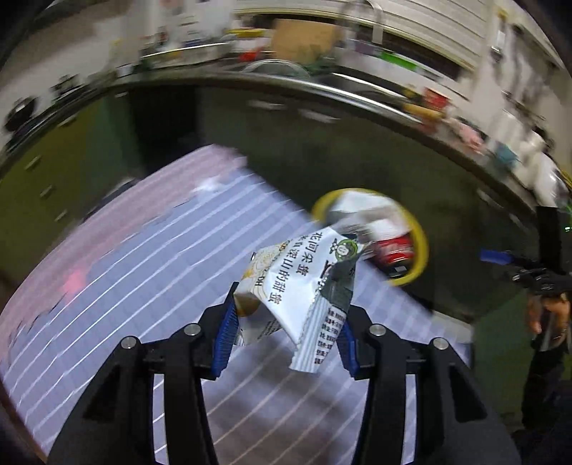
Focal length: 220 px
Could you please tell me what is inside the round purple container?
The round container is actually yellow, and it holds some white and red items.
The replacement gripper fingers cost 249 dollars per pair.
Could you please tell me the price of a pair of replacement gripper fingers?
249 dollars
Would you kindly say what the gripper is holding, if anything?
The gripper is holding a crumpled, mostly white piece of printed material.
Tell me which of the spot at (232, 373) and the spot at (142, 250) is more distant from the lens.
spot at (142, 250)
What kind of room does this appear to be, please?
A kitchen
